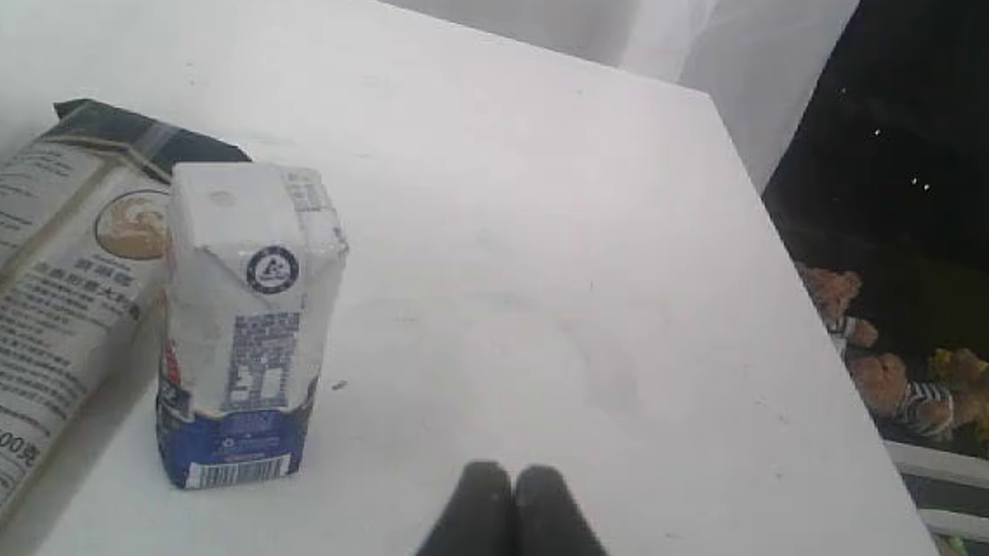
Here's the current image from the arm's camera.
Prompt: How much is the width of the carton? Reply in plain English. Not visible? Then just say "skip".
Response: Looks like 4.6 centimeters.

